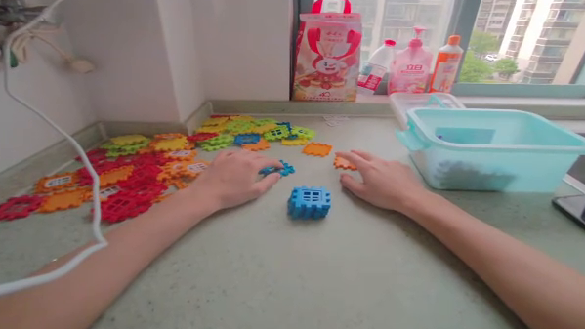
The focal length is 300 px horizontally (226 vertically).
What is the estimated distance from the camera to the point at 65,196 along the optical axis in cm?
50.4

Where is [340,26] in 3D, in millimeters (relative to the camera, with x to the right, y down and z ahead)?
(108, -408, 603)

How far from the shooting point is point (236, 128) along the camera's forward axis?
690 mm

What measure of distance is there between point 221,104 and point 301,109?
0.682ft

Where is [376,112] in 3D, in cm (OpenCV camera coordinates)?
(21.3, -17.0, 74.0)

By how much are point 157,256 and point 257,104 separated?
19.97 inches

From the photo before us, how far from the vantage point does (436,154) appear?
45.4 cm

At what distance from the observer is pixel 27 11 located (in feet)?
1.244

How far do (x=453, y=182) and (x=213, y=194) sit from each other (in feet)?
1.165

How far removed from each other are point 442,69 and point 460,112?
0.278 m

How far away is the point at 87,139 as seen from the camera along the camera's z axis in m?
0.633

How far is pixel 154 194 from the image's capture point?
1.617 ft

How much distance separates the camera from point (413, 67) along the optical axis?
70.3cm

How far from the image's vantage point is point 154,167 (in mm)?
541

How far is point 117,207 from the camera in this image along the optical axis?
1.533 ft

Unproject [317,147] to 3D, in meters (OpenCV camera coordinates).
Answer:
(0.049, -0.045, 0.611)

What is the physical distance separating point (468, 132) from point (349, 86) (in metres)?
0.308
